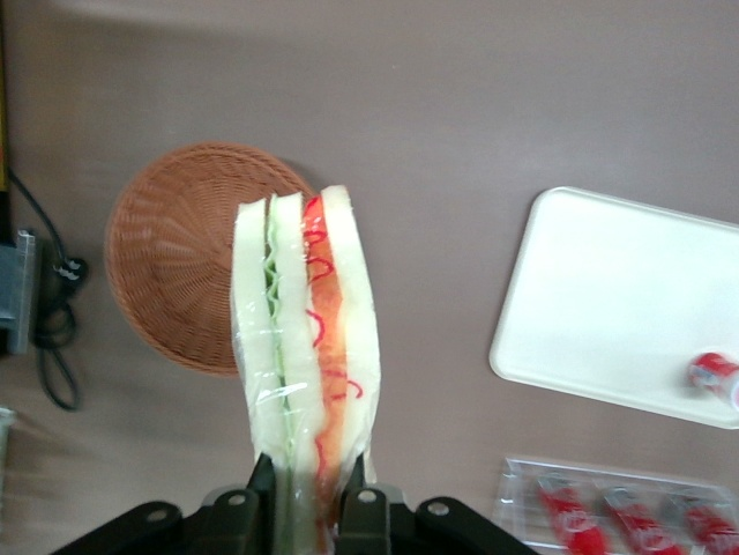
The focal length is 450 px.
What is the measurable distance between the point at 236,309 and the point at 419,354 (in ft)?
1.58

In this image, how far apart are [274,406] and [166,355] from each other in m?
0.49

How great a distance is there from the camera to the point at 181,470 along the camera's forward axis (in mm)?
668

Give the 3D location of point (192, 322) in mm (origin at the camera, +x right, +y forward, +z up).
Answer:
(-245, 606, -52)

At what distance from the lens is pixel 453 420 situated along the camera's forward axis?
2.082 ft

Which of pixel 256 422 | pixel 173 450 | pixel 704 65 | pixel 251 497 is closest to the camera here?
pixel 251 497

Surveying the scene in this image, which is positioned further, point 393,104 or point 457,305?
point 457,305

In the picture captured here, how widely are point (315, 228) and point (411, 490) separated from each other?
0.59 meters

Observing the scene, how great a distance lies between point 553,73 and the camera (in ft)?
1.80

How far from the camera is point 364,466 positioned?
141mm

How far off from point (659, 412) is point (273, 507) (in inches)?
25.87

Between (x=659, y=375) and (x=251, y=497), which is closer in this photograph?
(x=251, y=497)

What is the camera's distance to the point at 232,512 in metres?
0.11

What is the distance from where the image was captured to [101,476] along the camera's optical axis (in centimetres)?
67.5

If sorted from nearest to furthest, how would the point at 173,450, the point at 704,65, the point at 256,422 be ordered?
the point at 256,422 → the point at 704,65 → the point at 173,450

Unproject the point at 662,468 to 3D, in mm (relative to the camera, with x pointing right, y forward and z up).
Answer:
(411, 632, -263)

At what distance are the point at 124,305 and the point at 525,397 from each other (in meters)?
0.55

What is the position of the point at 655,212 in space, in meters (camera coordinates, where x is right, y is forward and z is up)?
(0.362, 0.570, 0.091)

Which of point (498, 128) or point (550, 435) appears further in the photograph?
point (550, 435)

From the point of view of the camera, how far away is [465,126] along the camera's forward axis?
22.19 inches

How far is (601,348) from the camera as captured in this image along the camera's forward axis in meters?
0.60

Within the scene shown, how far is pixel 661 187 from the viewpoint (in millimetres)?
566

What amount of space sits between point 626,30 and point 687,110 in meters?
0.12
